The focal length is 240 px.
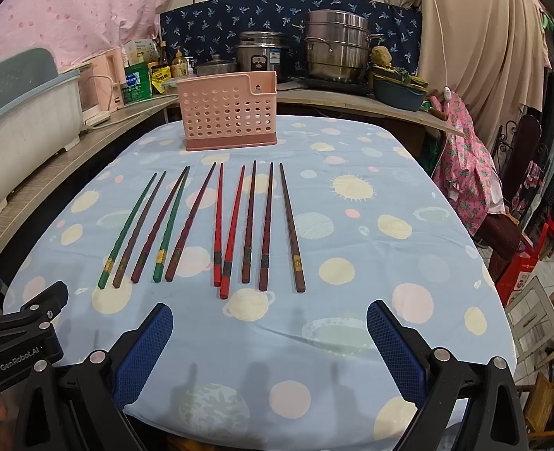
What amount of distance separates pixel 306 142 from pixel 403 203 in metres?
0.24

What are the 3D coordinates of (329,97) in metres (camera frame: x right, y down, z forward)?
(0.184, -0.449, 0.744)

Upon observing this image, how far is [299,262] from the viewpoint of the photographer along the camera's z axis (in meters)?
0.23

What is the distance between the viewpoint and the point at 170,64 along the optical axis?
945mm

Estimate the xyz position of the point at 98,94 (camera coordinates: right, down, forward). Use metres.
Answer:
(-0.571, -0.439, 0.530)

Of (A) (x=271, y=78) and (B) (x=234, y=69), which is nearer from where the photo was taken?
(A) (x=271, y=78)

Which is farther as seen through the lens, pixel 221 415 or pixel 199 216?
pixel 199 216

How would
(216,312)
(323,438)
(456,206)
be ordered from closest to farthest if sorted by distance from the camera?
(323,438)
(216,312)
(456,206)

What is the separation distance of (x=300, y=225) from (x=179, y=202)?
169mm

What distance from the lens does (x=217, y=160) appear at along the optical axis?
0.40 meters

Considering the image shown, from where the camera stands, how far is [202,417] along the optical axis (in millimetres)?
123

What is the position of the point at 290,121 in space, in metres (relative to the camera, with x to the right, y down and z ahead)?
(0.037, -0.269, 0.582)

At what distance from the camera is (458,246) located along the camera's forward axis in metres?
0.25

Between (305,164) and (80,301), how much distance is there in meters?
0.38

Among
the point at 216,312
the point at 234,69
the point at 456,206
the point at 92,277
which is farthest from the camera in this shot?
the point at 234,69

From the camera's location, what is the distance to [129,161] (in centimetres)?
43.0

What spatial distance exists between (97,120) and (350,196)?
707 millimetres

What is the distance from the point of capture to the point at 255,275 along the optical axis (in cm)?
22.4

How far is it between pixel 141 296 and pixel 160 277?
2.9cm

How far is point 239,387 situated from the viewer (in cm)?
14.3

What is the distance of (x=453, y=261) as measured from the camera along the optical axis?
230 millimetres

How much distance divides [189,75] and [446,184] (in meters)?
1.21

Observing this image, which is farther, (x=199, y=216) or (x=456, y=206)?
(x=456, y=206)
